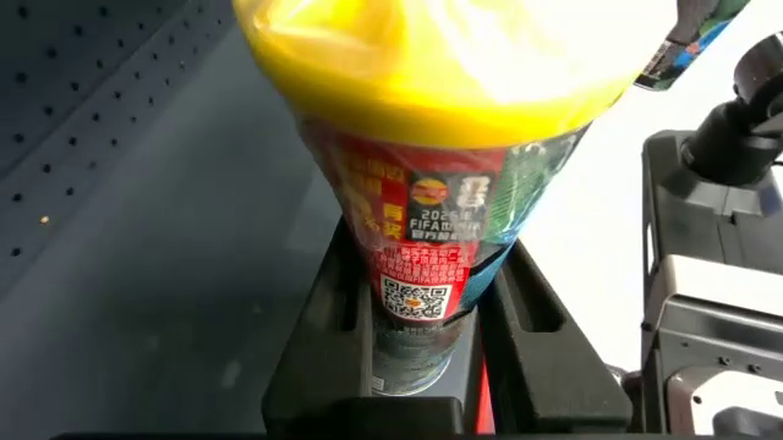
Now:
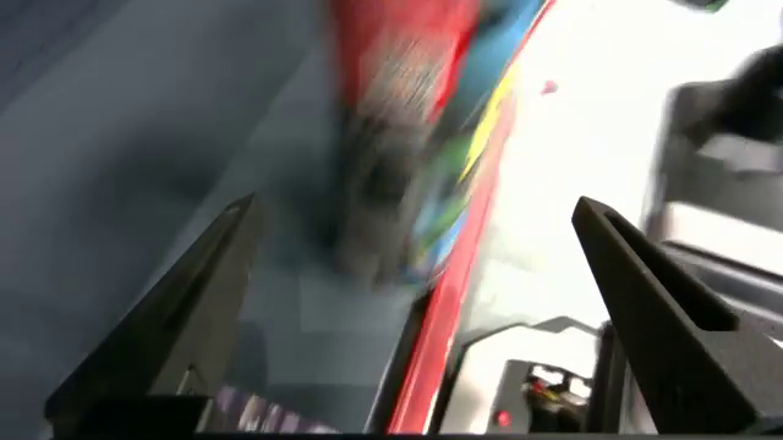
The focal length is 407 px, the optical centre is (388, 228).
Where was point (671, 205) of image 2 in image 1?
[670, 258]
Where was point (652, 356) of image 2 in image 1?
on the gripper
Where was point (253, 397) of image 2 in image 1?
out of view
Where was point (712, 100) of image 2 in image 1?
[687, 150]
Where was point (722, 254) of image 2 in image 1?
[727, 303]
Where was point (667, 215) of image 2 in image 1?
[669, 268]
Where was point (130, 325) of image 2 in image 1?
on the gripper
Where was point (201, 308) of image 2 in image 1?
on the gripper
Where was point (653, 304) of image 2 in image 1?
on the gripper
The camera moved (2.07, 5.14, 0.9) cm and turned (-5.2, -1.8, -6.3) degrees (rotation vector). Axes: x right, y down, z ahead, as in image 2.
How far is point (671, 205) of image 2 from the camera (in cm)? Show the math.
Same point in image 1: (670, 258)
Lens distortion: small
With the camera's turn undone = (670, 258) rotated by (5.2, 1.8, 6.3) degrees = (684, 253)
Shift in y = 253 - 205 = 48 px
Pixels from centre = 253 - 228 = 25 px
Depth = (focal length · move down - pixels from centre · move ahead) / shift = (407 · 5.14 - 25 · 0.9) / 48 = (2091.98 - 22.5) / 48 = 2069.48 / 48 = 43.1 cm
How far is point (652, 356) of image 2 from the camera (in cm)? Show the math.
Same point in image 1: it moves with the camera, so can't triangulate
Depth by eye ≈ 9.3 cm
